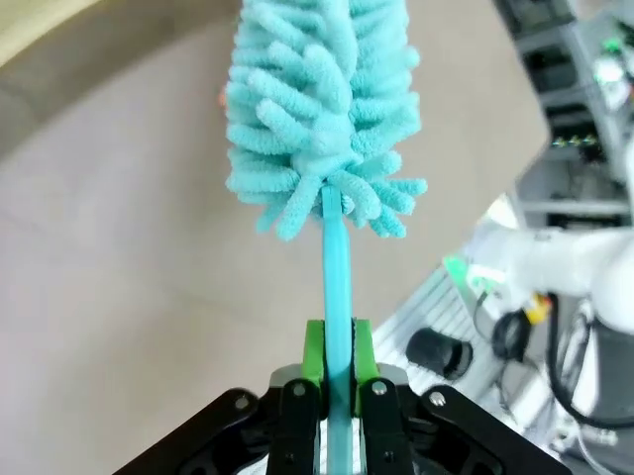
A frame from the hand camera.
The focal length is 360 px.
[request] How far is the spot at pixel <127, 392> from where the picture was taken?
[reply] I'd say 306 mm.
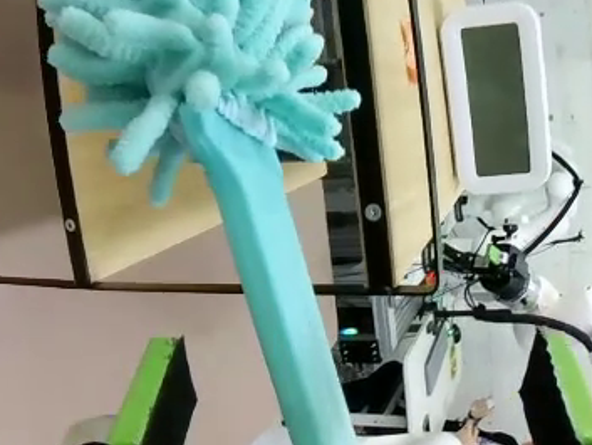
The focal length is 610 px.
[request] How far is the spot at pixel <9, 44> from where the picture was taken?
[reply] I'd say 466 mm.
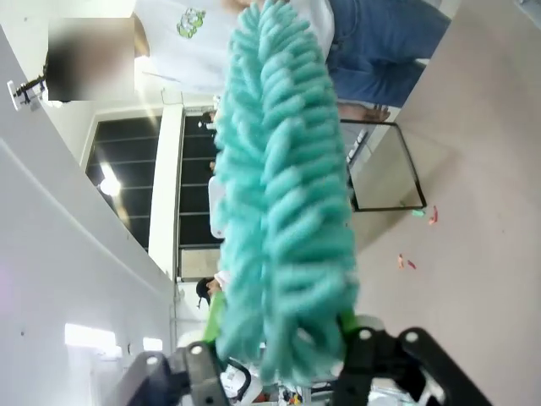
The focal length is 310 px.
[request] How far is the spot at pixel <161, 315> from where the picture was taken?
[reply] I'd say 4750 mm.
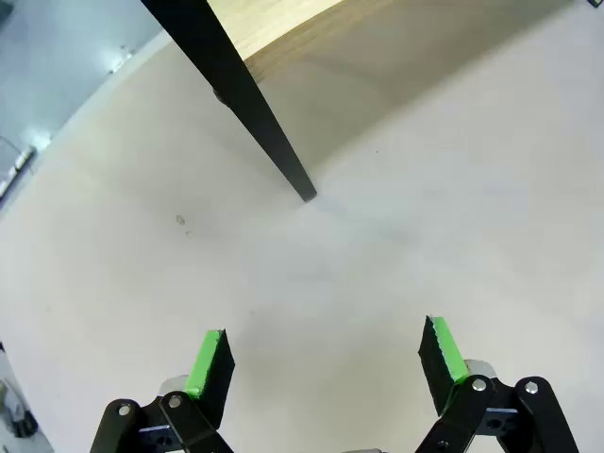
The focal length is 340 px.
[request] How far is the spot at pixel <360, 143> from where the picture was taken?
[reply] I'd say 240 mm.
